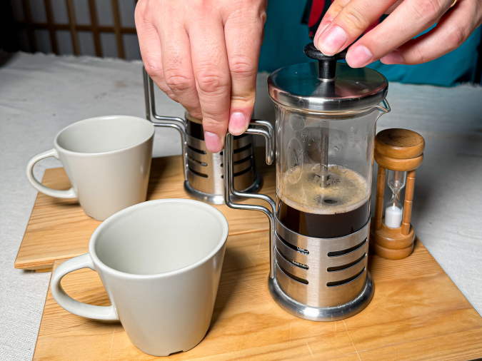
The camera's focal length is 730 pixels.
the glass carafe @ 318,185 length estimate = 176 mm
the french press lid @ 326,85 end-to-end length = 73 mm
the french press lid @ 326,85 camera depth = 443 mm
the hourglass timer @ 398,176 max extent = 98 mm
